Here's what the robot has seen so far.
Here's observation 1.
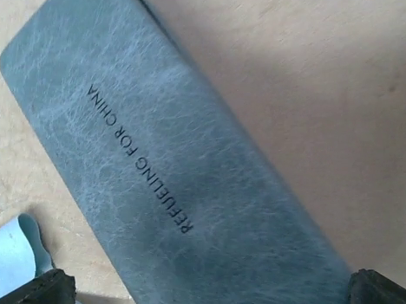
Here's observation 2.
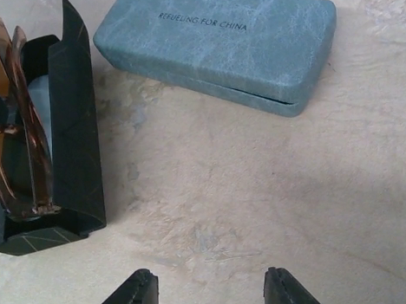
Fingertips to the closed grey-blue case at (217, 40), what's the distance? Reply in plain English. approx 0.163m
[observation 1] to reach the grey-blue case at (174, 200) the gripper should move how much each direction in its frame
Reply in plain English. Roughly 0.012m left, 0.015m up and 0.025m forward.
